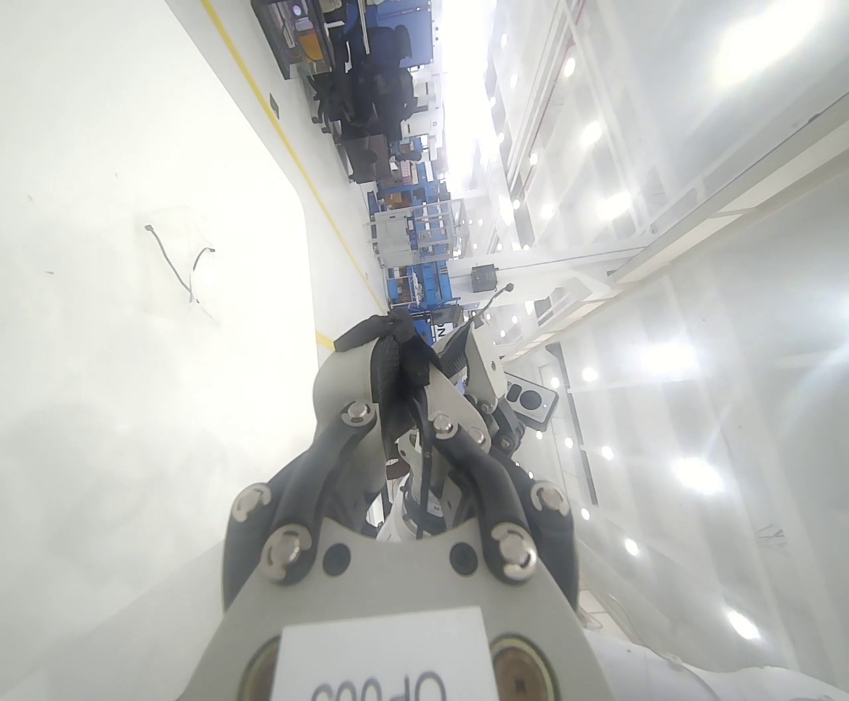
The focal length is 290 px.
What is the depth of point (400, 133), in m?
3.877
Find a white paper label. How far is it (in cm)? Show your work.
Location: (428, 656)
Opposite edges: (279, 653), (489, 653)
Size in pixels = 489 - 279 = 210 px
Actual size ≈ 3.4 cm
Depth = focal length * actual size / size in pixels = 290 * 3.4 / 210 = 4.7 cm
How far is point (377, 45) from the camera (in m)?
3.148
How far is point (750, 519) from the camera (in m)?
3.654
